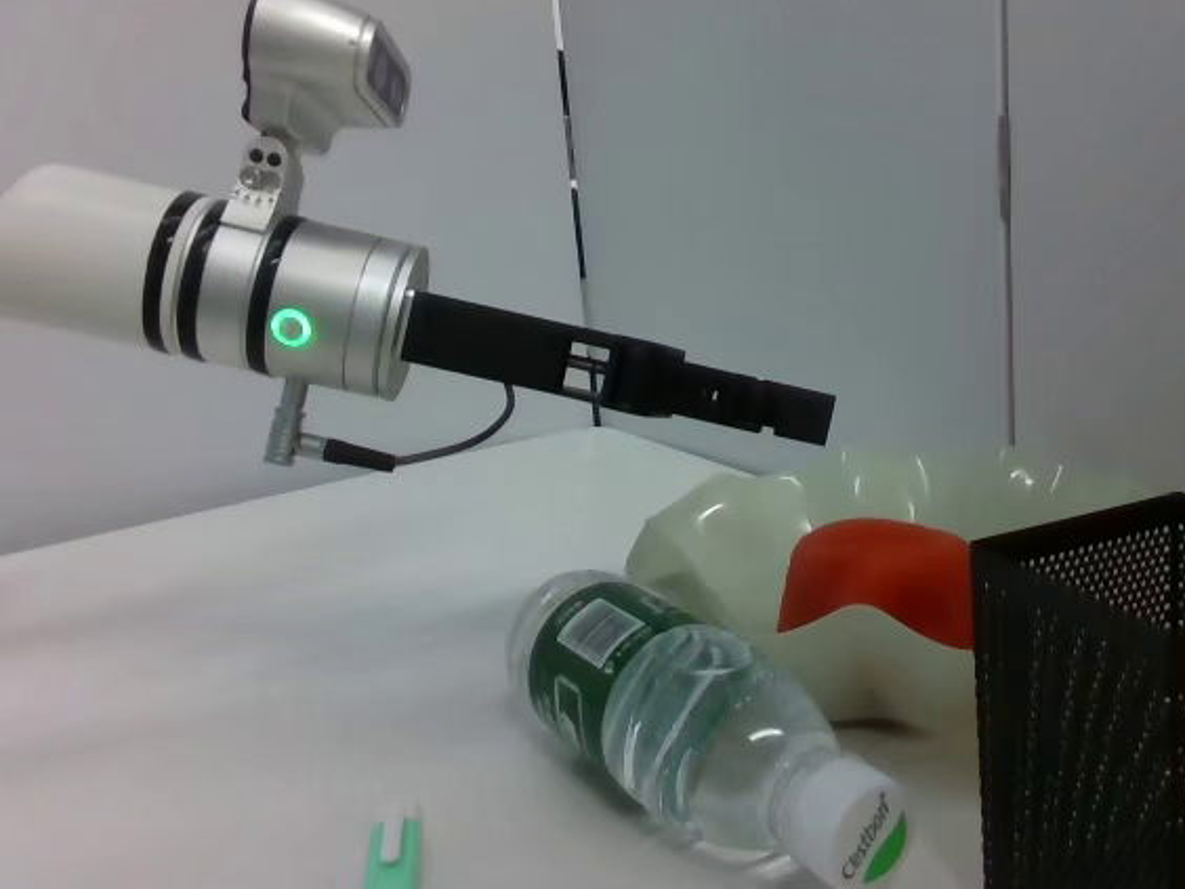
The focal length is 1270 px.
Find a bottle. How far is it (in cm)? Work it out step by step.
Location: (673, 711)
Opposite edges: (647, 815), (773, 662)
Apparent size = √((773 - 647)² + (815 - 662)²) = 198 px
Real size ≈ 6.2 cm
Distance = focal length · real size / apparent size = 1270 · 6.2 / 198 = 39.8 cm
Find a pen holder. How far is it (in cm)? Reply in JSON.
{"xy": [1175, 700], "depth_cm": 27.8}
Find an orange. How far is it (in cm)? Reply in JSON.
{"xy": [883, 585], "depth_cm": 44.8}
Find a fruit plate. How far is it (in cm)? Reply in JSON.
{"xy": [704, 532], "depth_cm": 57.2}
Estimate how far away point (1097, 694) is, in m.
0.299
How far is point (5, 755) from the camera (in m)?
0.498
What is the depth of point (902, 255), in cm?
65.5
